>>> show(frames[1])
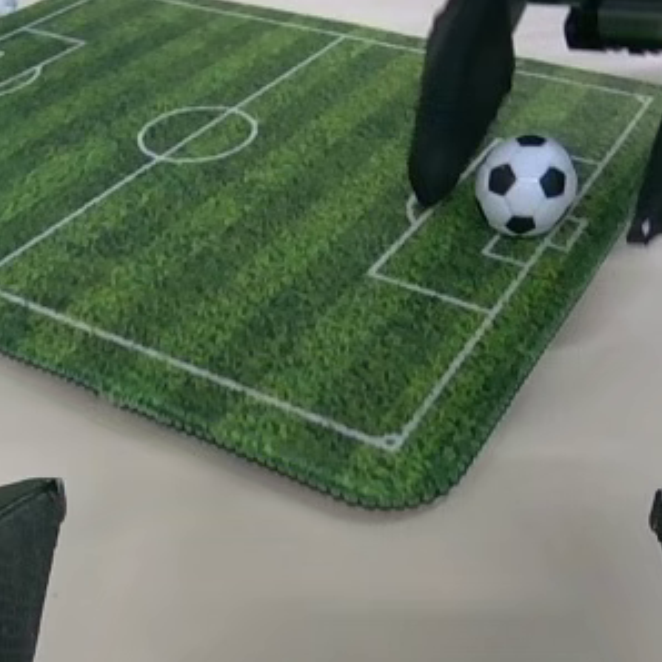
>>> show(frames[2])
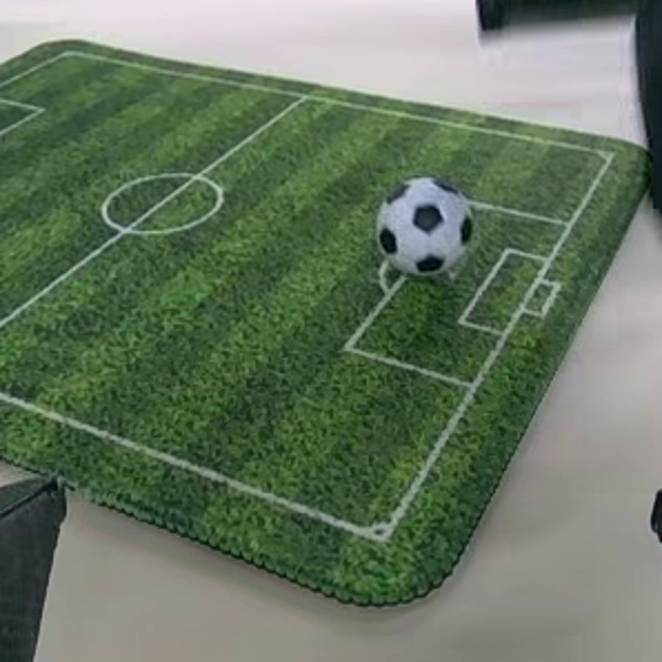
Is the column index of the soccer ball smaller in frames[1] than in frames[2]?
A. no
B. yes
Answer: A
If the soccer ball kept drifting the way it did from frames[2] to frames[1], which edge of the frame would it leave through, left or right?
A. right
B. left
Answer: A
